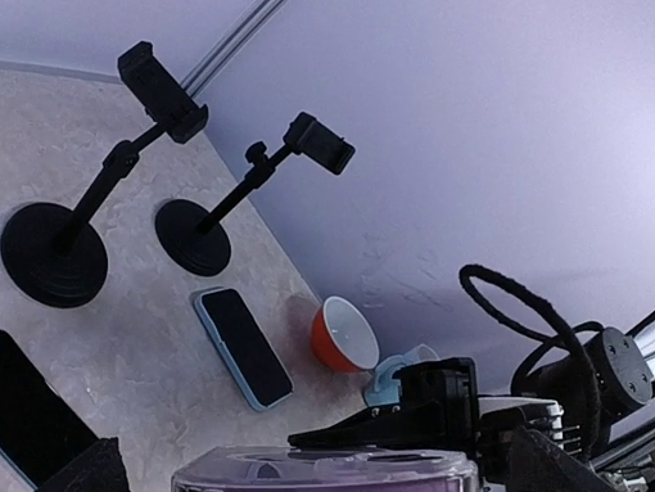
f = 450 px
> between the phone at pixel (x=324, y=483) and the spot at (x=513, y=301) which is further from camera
the spot at (x=513, y=301)
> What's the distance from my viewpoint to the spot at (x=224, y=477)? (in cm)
The camera is 9.3 cm from the spot at (x=224, y=477).
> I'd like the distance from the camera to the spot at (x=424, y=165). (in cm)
Somewhere near 71.0 cm.
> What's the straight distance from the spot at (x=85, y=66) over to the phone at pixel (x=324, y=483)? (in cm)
Somewhere around 71.3 cm.
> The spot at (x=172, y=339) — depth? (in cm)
The spot at (x=172, y=339) sits about 44.4 cm away.
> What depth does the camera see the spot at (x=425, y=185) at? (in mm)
714 mm or so.
